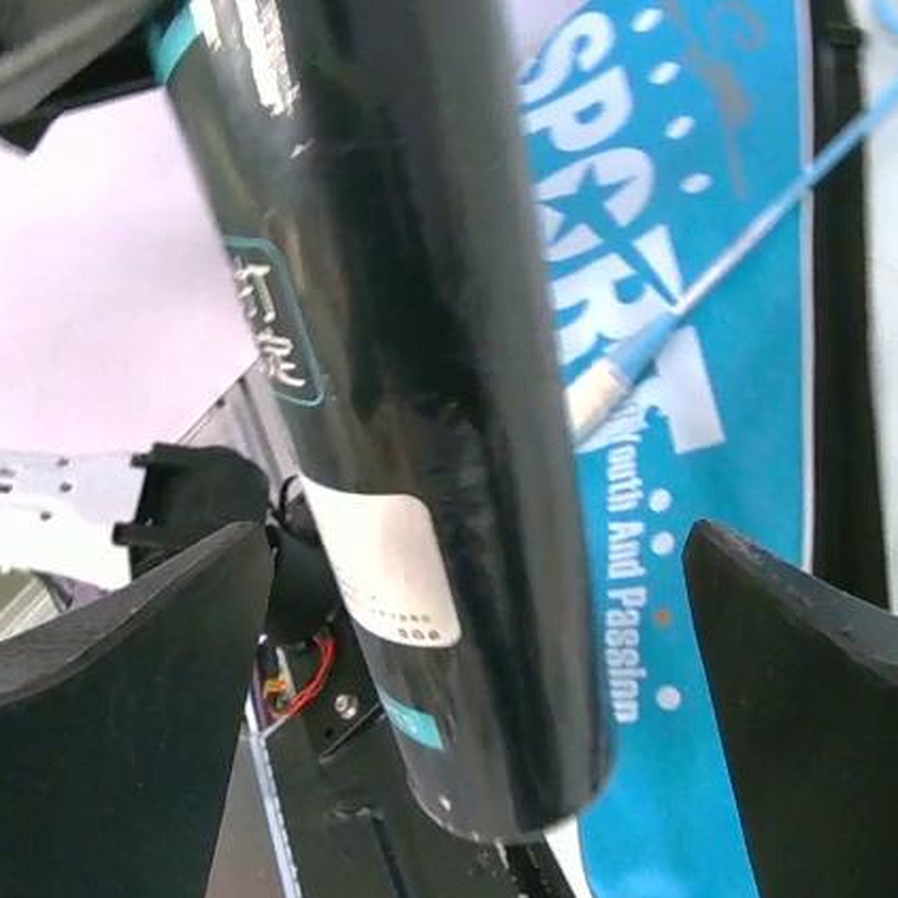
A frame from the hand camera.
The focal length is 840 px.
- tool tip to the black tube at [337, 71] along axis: 47 mm
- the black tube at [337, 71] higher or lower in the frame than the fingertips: higher
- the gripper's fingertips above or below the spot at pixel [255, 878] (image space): above
